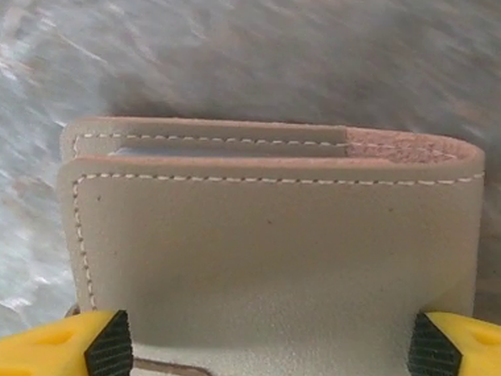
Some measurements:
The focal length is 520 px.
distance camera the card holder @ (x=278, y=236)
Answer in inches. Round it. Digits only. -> 3
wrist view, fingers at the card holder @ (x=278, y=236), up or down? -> up
